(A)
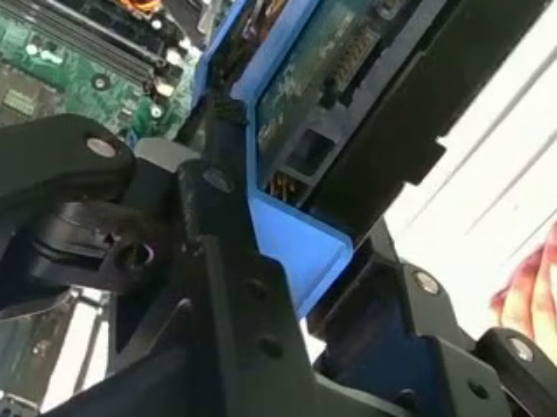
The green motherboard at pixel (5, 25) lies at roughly 40.5 cm from the camera.
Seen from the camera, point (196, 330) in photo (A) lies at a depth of 8.3 cm.
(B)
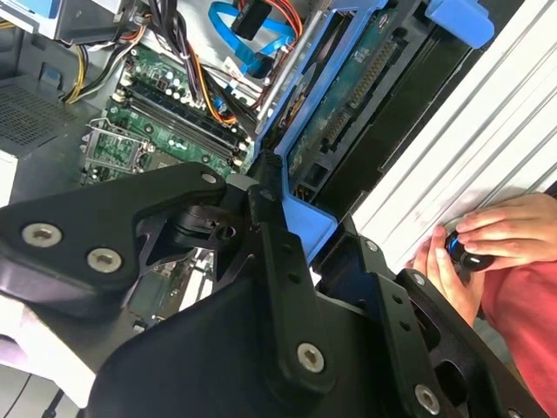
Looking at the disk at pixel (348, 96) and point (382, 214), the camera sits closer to the disk at pixel (348, 96).
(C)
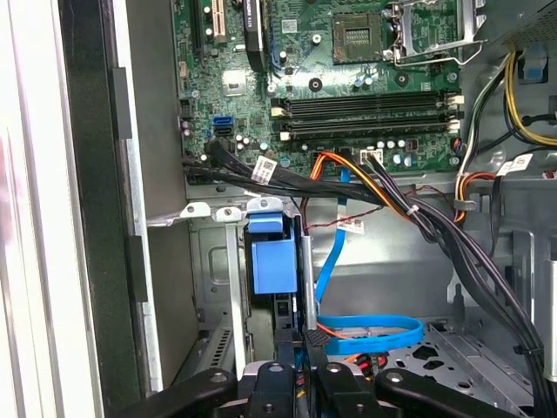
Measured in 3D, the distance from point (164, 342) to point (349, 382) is 15.9 cm.
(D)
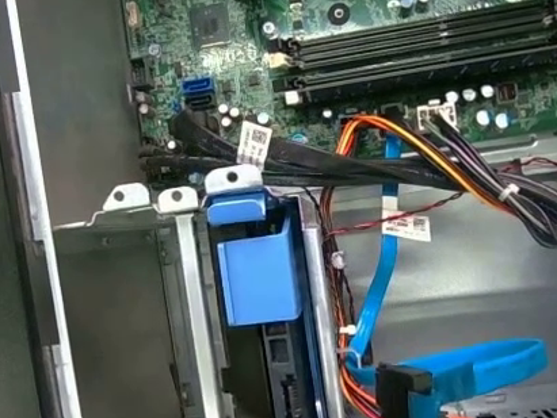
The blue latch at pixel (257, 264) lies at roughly 16.3 cm from the camera.
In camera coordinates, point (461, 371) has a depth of 18.1 cm.
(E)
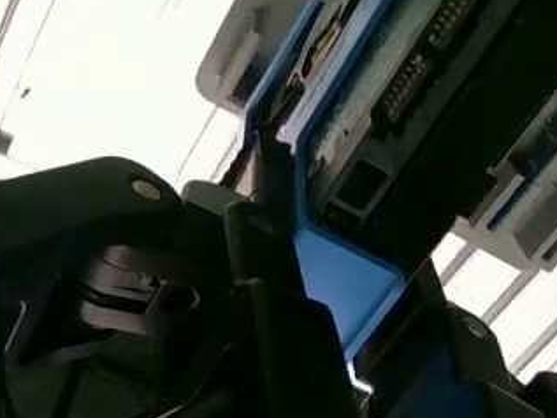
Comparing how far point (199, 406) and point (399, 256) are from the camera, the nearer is point (199, 406).
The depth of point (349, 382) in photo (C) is 10.6 cm.
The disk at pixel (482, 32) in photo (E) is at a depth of 11.2 cm.
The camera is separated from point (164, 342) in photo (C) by 22.7 cm.
